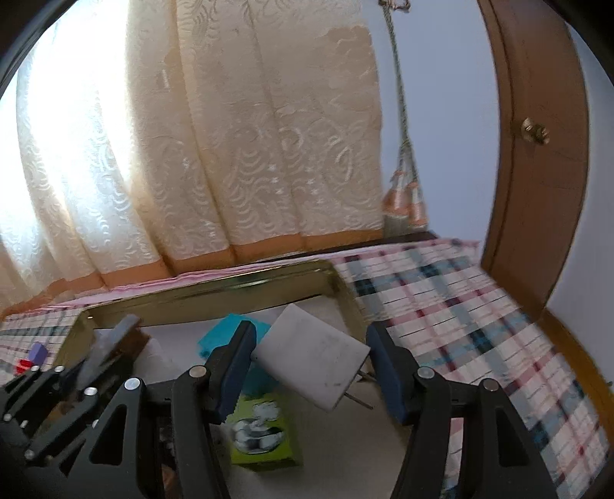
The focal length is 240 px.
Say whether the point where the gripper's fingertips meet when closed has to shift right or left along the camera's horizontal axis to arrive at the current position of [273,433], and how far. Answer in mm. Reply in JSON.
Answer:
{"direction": "left", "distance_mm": 20}

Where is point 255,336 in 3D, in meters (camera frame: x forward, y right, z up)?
(0.114, -0.028, -0.036)

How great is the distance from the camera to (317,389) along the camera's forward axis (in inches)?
3.48

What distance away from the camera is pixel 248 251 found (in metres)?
0.301

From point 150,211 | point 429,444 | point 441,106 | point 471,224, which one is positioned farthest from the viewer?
point 471,224

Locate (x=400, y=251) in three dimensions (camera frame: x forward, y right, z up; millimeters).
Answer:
(289, 117, 17)

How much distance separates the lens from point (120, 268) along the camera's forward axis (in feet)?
0.894

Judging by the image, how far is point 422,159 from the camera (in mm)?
318

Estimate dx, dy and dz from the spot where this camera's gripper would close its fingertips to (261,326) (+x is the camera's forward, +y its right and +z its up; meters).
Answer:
(0.033, -0.035, -0.007)

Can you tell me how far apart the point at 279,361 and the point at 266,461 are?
56 mm

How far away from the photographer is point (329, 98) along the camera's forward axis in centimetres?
20.5

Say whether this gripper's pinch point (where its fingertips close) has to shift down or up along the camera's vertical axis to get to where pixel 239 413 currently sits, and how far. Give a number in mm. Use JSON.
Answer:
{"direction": "down", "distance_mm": 45}

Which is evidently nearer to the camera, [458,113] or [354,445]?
[354,445]

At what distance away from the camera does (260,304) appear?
8.44 inches

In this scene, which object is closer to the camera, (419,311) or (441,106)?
(419,311)

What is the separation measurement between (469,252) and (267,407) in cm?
31.3

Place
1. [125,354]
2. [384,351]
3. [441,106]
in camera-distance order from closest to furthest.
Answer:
[384,351] < [125,354] < [441,106]

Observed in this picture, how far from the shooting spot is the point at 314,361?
0.315 feet

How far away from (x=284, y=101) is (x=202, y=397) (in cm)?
25.2

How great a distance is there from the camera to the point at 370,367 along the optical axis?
15.0 centimetres

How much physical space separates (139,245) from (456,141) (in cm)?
52.5

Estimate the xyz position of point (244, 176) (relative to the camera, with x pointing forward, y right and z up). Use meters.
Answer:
(0.241, -0.072, 0.097)

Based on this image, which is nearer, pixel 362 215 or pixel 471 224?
pixel 362 215

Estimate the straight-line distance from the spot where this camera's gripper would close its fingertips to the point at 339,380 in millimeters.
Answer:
42

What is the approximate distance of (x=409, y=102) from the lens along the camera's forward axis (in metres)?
0.266

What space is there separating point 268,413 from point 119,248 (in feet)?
0.991

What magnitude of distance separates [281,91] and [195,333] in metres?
0.254
